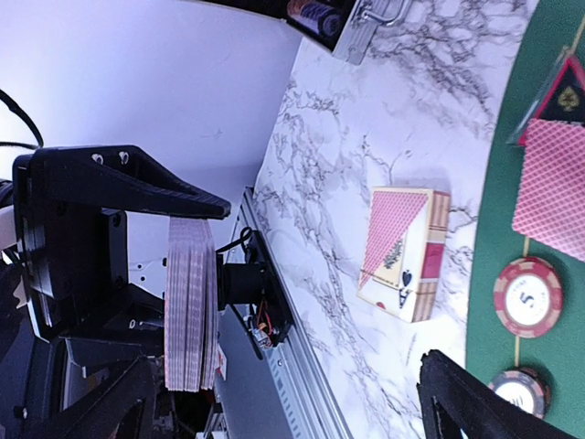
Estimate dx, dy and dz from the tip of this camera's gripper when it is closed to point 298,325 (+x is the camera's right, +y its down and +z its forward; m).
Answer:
(0.016, 0.083, 0.285)

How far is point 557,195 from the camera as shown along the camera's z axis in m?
0.118

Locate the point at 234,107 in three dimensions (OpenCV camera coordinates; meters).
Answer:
(-0.090, -0.194, 0.532)

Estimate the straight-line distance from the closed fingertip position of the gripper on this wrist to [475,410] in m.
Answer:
0.058

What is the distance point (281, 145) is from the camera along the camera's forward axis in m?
0.479

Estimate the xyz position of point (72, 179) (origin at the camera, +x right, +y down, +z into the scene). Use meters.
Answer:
(-0.089, -0.016, 0.111)

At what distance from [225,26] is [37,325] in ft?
1.585

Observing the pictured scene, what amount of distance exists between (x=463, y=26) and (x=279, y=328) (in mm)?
397

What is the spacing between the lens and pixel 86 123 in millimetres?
451

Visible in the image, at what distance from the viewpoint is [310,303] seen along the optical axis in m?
0.358

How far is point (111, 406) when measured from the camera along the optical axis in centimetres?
6.5

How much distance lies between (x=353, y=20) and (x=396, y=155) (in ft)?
0.470

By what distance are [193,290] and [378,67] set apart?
0.880 feet

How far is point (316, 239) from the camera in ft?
1.180

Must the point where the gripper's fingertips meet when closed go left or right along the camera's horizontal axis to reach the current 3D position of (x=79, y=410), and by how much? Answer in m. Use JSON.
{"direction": "left", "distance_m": 0.052}

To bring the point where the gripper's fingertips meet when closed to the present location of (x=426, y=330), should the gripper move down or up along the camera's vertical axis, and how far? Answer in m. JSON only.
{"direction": "down", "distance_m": 0.029}

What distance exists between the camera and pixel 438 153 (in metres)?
0.207

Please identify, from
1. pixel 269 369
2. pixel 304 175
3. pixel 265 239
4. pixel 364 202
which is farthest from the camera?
pixel 265 239

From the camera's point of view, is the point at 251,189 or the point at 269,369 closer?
the point at 269,369

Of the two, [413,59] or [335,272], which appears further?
[335,272]

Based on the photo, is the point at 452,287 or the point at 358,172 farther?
the point at 358,172

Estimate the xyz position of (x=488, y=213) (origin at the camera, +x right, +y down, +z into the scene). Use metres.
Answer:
(0.123, -0.002, 0.164)

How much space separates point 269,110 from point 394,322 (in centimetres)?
44.2

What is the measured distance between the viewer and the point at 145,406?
0.083 m

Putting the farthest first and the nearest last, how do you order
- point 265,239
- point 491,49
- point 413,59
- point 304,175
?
point 265,239
point 304,175
point 413,59
point 491,49

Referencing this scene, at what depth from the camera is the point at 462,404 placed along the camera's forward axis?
66 millimetres

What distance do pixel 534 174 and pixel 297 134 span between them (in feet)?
1.097
